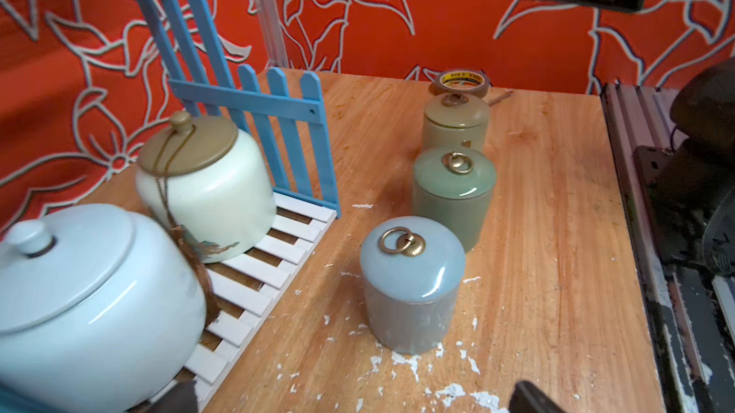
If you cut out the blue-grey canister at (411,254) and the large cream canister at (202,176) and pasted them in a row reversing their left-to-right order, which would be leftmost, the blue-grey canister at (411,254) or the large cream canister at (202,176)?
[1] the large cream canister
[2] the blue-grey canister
[2]
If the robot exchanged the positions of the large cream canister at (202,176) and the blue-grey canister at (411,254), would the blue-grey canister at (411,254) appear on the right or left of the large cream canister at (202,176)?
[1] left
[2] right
[1]
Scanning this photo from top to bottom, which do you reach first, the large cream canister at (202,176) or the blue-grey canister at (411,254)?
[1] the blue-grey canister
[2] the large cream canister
[2]
